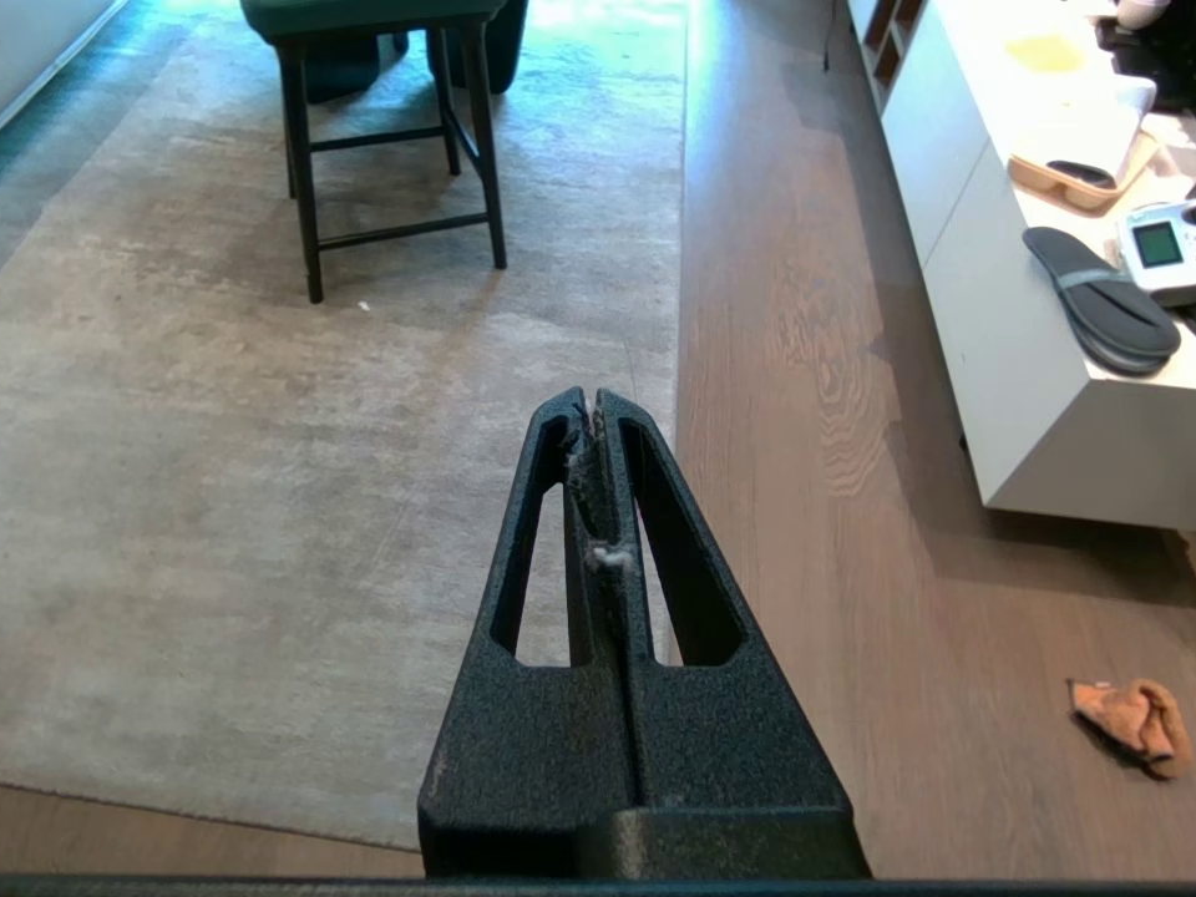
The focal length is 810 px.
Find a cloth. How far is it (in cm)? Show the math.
Location: (1135, 724)
Edge pixels: (1113, 742), (1160, 684)
Span in the image = √((1160 - 1113)² + (742 - 684)²) = 75 px
Actual span ≈ 10.5 cm
Distance = focal length × actual span / span in the image = 810 × 10.5 / 75 = 113.4 cm
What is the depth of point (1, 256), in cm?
173.9
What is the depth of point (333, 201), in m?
1.867
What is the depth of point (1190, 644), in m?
1.236
